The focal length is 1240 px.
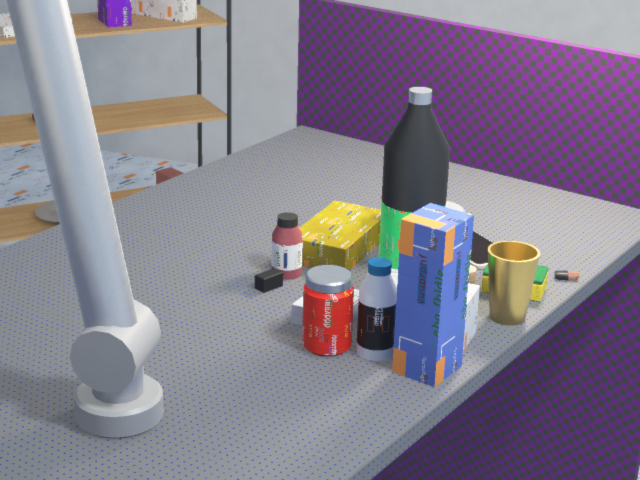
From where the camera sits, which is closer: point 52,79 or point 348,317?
point 52,79

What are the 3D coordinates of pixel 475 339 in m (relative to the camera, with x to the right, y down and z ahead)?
(0.207, 0.133, 1.650)

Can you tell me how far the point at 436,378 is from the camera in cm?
152.8

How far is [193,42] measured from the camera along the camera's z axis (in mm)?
4480

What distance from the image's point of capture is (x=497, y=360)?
1615 millimetres

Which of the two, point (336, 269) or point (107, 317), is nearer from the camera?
point (107, 317)

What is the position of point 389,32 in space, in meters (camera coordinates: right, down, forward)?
(0.128, -0.382, 2.281)

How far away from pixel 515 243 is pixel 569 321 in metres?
0.597

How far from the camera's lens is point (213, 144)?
15.123 ft

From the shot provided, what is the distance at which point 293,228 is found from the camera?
1784 mm

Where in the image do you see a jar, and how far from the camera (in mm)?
(327,310), 1563 mm

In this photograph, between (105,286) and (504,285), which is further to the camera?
(504,285)

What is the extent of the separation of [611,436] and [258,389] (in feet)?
3.256

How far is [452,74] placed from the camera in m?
2.232

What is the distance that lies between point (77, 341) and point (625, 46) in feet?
9.859

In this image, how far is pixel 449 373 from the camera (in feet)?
5.105

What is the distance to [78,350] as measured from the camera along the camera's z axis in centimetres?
137.4

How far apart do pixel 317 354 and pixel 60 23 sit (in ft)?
1.840
